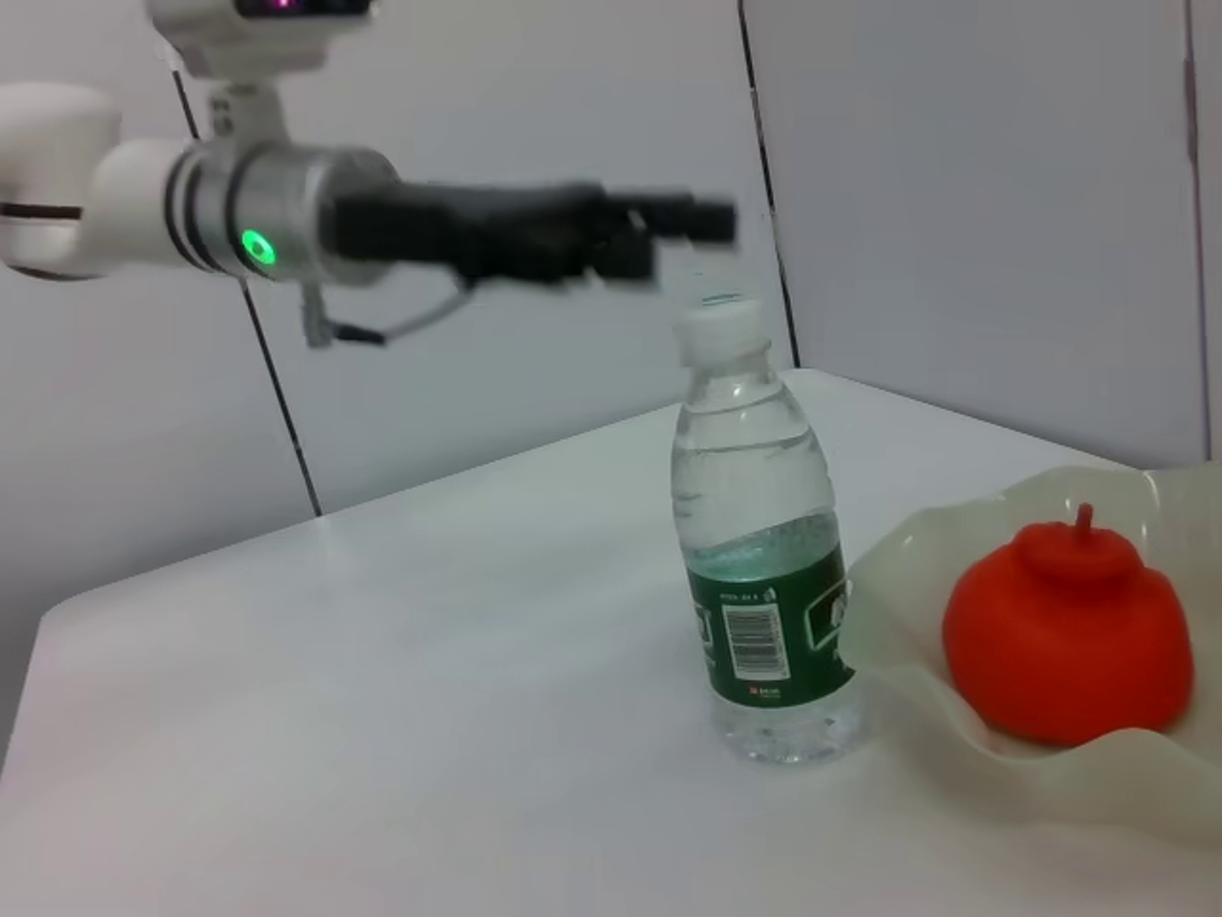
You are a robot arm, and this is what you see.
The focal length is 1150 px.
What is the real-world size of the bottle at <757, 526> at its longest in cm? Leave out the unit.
18.1

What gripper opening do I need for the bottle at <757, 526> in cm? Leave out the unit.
5.8

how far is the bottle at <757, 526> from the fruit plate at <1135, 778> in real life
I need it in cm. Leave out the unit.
14.6

